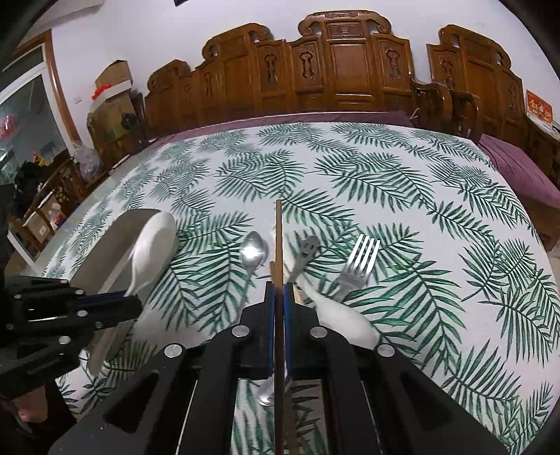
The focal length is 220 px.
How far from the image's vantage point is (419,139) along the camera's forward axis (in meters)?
0.39

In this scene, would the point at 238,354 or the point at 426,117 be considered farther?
the point at 426,117

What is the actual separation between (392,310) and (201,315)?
182mm

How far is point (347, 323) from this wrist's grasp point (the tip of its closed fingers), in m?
0.06

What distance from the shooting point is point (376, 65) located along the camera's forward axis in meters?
0.78

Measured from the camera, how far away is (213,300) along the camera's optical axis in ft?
0.68

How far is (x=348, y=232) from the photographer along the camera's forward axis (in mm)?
237

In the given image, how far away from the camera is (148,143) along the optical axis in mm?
1517

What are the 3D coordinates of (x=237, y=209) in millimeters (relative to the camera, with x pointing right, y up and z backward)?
(-61, 39, -310)

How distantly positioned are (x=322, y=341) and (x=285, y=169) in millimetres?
338

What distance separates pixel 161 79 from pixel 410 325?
2.10 metres

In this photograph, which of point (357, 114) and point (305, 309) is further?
point (357, 114)

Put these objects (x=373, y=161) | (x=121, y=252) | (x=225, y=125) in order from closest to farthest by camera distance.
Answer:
(x=121, y=252) → (x=373, y=161) → (x=225, y=125)

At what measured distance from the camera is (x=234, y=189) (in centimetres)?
35.5

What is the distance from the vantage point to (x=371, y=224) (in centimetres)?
23.9

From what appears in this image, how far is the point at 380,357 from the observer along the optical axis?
62mm

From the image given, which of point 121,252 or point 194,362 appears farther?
point 121,252

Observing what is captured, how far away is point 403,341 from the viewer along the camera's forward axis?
5.55 inches

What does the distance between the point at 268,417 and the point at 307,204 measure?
0.819 ft

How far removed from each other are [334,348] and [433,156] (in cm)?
43.9

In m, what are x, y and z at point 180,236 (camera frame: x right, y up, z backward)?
(-0.146, 0.000, -0.296)

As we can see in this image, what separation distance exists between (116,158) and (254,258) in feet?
6.31

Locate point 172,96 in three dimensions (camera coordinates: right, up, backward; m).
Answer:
(-0.863, 1.138, -1.322)

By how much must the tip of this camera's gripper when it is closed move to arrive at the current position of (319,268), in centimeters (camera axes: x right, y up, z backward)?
(4.0, 0.4, -8.3)

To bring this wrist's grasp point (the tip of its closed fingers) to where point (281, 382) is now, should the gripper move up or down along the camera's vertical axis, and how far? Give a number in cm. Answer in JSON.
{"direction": "down", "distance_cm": 3.4}

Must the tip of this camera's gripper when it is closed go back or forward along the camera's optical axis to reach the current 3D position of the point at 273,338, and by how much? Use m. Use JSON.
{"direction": "back", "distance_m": 0.051}

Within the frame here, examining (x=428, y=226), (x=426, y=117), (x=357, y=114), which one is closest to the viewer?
(x=428, y=226)
